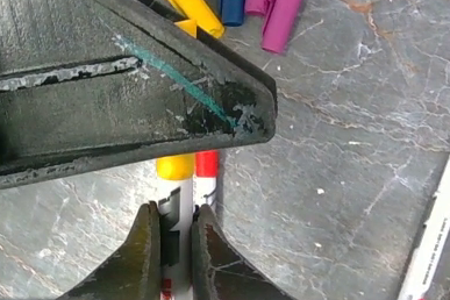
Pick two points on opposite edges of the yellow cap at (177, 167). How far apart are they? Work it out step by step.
Actual size ≈ 1.0 cm
Endpoints: (157, 170), (193, 166)
Size in the image = √((193 - 157)² + (170 - 166)²) = 36 px
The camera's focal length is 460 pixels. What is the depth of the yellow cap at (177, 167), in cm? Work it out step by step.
Distance from the camera = focal length × actual size / size in the image = 460 × 1.0 / 36 = 12.8 cm
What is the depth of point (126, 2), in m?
0.100
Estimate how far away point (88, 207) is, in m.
0.260
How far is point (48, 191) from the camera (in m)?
0.270
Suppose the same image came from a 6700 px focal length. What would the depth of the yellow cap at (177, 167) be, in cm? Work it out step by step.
Distance from the camera = focal length × actual size / size in the image = 6700 × 1.0 / 36 = 186.1 cm
